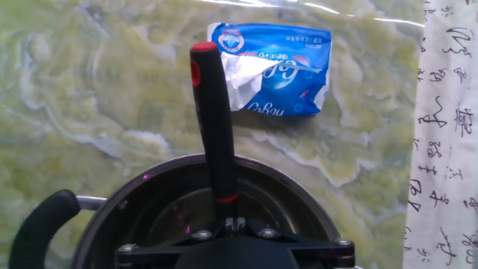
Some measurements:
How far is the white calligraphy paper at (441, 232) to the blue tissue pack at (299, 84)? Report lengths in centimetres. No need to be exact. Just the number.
26
